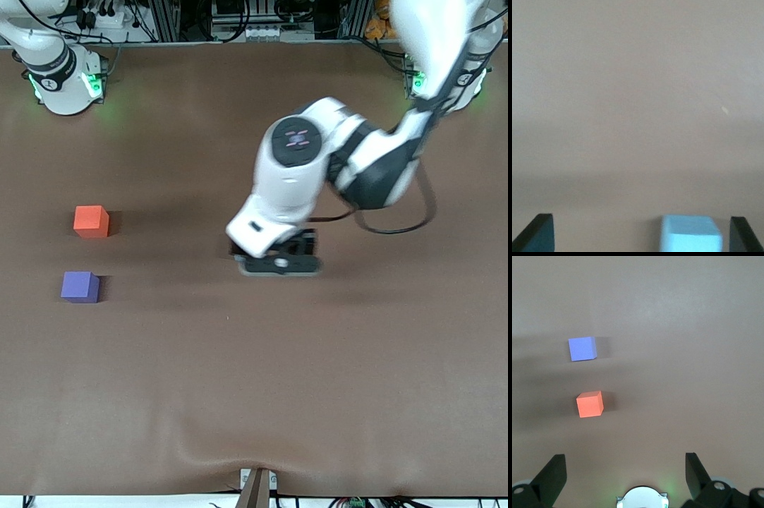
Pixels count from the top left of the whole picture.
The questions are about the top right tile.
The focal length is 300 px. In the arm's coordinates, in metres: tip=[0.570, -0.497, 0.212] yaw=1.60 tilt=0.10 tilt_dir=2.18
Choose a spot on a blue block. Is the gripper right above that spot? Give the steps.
Blue block: pixel (691, 250)
Spot straight below the gripper: (638, 166)
Gap right in the image ≈ 0.053 m
Gap up in the image ≈ -0.080 m
Image right, in the arm's axes = (cos(yaw), sin(yaw)) = (cos(1.60), sin(1.60)) = (-0.029, 1.000)
Image up, in the arm's axes = (-sin(yaw), cos(yaw)) = (-1.000, -0.029)
Move = gap right × image right + gap up × image up = 0.053 × (-0.029, 1.000) + (-0.080) × (-1.000, -0.029) = (0.078, 0.055) m
Goal = tip + move = (0.570, -0.497) + (0.078, 0.055) = (0.648, -0.442) m
Length of the move = √(0.078² + 0.055²) = 0.095 m
Lined up (within 0.02 m)? 0.095 ≥ 0.02, so no
